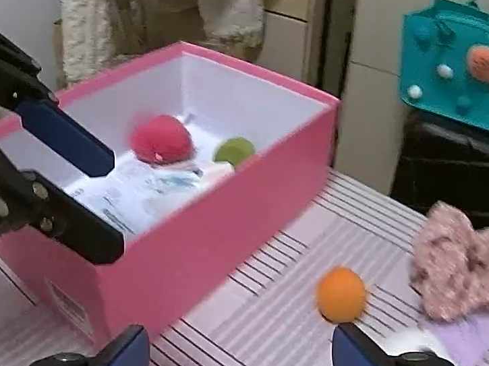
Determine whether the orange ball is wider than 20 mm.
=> Yes.
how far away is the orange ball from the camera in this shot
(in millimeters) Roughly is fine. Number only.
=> 376
